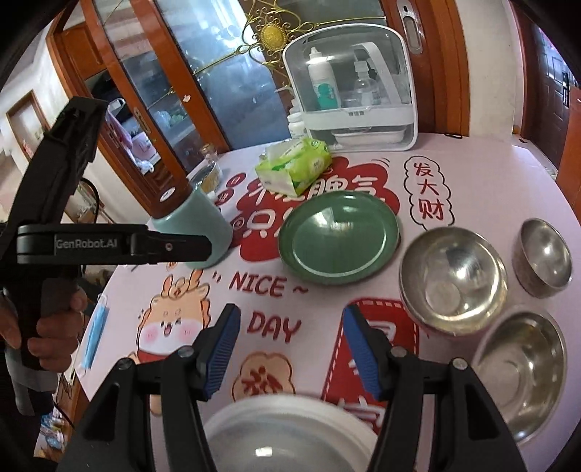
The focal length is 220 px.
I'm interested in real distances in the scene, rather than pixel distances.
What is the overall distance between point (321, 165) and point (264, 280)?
254 mm

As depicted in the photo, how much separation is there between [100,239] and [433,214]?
0.382m

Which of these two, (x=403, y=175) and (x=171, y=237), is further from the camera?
(x=403, y=175)

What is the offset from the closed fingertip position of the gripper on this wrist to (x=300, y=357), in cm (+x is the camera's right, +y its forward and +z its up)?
(1.0, 10.4, -8.7)

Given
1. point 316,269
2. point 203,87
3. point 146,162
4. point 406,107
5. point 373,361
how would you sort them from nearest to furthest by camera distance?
point 373,361
point 316,269
point 406,107
point 203,87
point 146,162

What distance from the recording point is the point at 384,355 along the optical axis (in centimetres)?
7.3

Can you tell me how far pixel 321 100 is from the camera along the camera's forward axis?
40.3 centimetres

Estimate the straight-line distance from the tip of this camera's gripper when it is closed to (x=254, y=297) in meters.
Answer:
0.187

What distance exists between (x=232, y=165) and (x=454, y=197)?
58.7 cm

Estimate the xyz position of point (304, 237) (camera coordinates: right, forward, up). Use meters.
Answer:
(0.020, 0.334, 0.020)

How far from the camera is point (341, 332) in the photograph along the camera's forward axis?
9.36 inches

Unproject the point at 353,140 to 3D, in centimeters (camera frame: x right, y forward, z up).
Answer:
(13.7, 43.5, 24.3)

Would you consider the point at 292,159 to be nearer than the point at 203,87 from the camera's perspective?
Yes

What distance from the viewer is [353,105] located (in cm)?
38.1

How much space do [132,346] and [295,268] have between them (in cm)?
34.4

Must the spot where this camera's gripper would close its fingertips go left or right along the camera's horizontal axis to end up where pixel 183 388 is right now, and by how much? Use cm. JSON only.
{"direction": "left", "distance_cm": 3.6}

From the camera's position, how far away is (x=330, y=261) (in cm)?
29.7

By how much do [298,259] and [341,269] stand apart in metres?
0.064

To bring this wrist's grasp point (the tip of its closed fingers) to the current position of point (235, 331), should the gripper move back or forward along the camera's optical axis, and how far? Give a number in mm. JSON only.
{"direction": "back", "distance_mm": 22}

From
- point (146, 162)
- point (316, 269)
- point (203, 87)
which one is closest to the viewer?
point (316, 269)

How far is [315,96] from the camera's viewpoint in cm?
39.9

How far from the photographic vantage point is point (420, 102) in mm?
401

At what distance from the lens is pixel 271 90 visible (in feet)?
1.733

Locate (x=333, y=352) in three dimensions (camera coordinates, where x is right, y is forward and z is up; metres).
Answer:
(0.048, 0.226, -0.113)

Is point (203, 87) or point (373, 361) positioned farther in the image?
point (203, 87)

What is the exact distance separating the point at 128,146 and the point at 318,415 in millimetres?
1545

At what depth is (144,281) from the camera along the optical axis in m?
0.414
